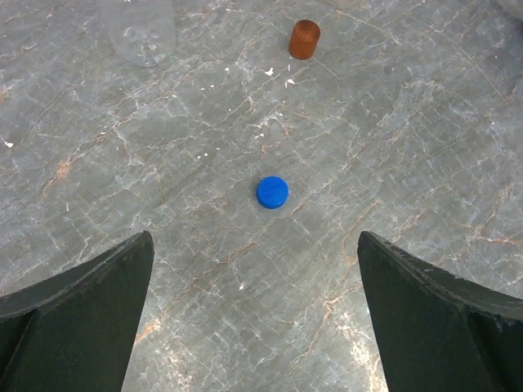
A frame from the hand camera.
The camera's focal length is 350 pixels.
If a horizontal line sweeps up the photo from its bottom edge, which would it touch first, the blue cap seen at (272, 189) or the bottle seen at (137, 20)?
the blue cap

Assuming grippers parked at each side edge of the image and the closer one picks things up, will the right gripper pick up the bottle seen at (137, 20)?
no

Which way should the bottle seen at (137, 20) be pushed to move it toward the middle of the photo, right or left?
right

